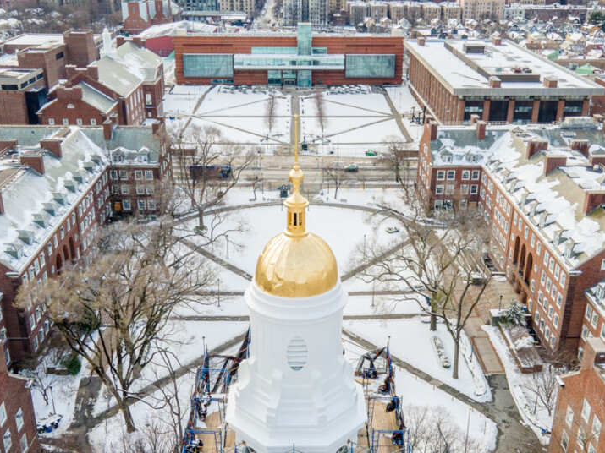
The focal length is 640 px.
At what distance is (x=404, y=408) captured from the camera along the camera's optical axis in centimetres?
4840

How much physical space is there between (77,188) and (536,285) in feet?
161

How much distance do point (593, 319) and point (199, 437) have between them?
34528 mm

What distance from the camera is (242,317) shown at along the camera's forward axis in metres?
61.6

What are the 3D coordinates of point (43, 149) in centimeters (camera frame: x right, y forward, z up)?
(-2885, 7200, 863)

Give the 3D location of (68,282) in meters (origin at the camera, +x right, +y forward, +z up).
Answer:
(-17.42, 47.98, -4.19)

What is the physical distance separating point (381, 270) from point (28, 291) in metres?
34.2

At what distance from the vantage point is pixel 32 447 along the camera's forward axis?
43.6m

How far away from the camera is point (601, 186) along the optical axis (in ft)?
199

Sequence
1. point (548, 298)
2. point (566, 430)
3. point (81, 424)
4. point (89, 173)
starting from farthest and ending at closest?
point (89, 173)
point (548, 298)
point (81, 424)
point (566, 430)

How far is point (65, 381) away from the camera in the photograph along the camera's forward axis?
52.3 m

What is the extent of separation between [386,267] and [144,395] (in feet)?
76.0

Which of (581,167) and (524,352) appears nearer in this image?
(524,352)

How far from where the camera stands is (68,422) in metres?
48.1

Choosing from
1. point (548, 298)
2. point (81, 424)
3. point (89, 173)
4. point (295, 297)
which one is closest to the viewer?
point (295, 297)

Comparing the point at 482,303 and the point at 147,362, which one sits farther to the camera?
the point at 482,303

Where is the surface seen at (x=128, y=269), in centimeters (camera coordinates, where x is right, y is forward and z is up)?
(-1359, 5020, -334)

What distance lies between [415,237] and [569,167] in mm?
18999

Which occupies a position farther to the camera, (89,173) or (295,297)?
(89,173)

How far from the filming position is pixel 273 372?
85.7ft

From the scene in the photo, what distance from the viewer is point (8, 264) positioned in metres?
52.9

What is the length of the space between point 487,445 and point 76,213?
4737 cm

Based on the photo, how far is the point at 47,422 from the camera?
47.8m
